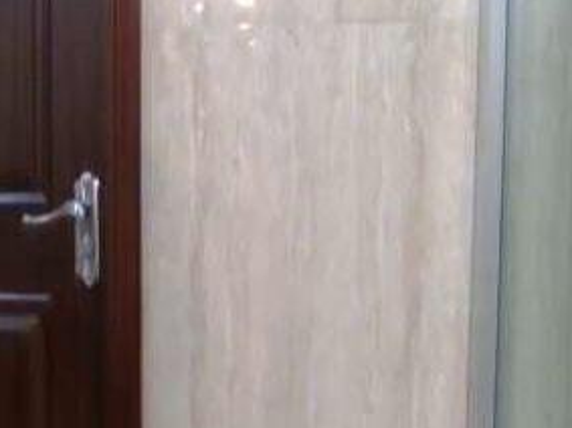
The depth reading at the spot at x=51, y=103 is 110.6 centimeters.
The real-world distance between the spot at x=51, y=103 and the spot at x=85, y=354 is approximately 33.8 centimeters.
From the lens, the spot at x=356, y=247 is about 102.2 centimeters away.
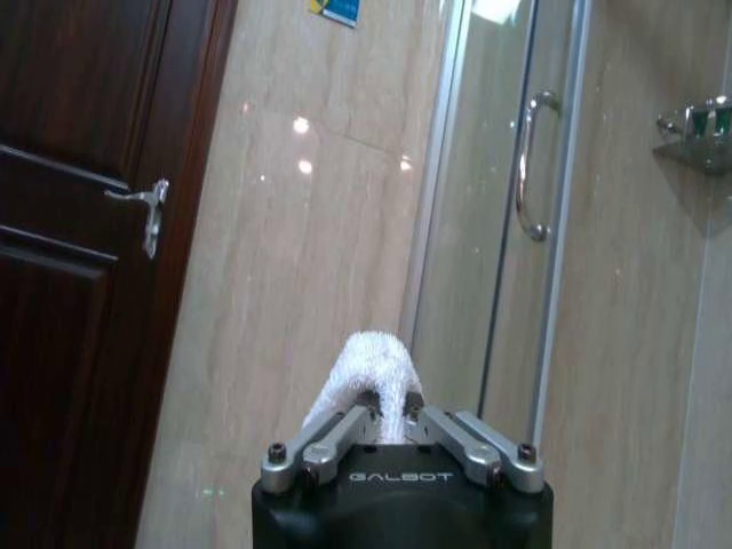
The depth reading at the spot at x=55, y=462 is 85.5 centimeters.
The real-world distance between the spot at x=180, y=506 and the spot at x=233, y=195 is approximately 53.2 centimeters.
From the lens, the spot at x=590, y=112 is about 103.6 centimeters away.
